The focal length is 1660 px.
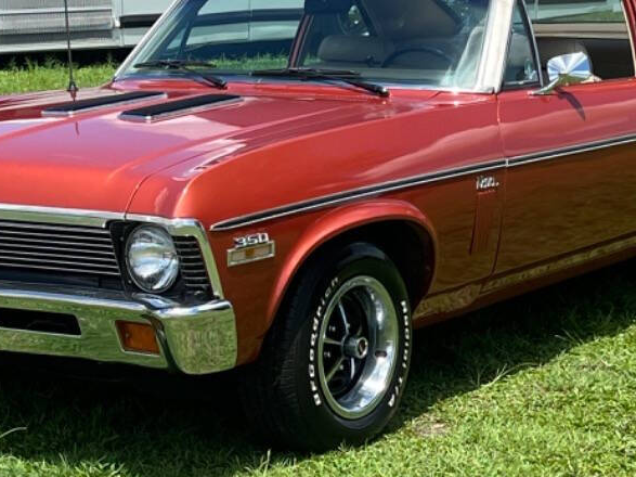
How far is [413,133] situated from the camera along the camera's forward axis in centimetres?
531

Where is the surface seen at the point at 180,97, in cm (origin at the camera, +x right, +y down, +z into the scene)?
(-48, -50, 584)

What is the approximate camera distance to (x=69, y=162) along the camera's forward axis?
476 centimetres

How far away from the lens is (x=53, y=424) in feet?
17.4

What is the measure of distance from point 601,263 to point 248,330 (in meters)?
2.16

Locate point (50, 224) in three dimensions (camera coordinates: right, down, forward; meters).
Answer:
(-0.75, -0.04, 4.68)

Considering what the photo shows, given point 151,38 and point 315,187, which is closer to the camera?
point 315,187

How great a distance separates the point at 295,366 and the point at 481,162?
1.12m

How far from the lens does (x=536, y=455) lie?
196 inches

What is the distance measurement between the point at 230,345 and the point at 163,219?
1.34ft

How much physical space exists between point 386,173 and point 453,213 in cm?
39

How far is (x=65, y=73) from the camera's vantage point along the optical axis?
46.4ft

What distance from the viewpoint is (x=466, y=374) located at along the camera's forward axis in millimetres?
5993

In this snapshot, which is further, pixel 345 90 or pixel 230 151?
pixel 345 90

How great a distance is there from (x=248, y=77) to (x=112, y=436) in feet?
4.94

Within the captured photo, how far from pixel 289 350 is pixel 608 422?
116cm

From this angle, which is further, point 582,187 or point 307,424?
point 582,187

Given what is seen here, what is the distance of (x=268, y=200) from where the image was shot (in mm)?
4707

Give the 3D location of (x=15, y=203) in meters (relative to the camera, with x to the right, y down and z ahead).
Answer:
(-0.86, -0.10, 4.71)

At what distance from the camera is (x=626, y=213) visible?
6.37 metres

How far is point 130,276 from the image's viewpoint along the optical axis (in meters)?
4.63
